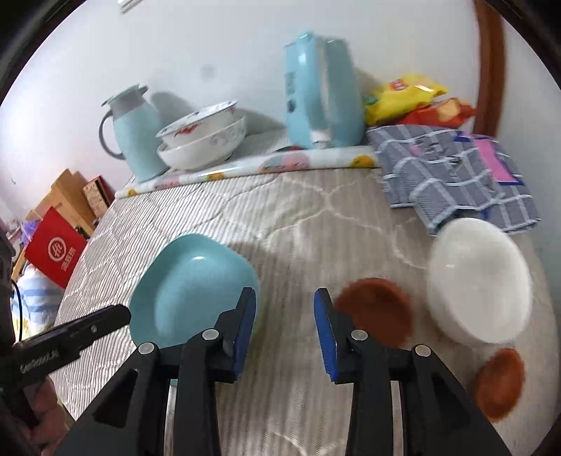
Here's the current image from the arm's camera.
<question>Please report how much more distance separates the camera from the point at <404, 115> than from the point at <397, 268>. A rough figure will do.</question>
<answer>10cm</answer>
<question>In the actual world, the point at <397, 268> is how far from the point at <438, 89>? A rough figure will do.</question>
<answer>33cm</answer>
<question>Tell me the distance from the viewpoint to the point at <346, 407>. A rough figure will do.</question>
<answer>13cm</answer>
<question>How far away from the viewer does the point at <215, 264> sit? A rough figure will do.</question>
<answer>22cm</answer>
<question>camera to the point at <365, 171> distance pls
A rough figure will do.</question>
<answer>31cm</answer>
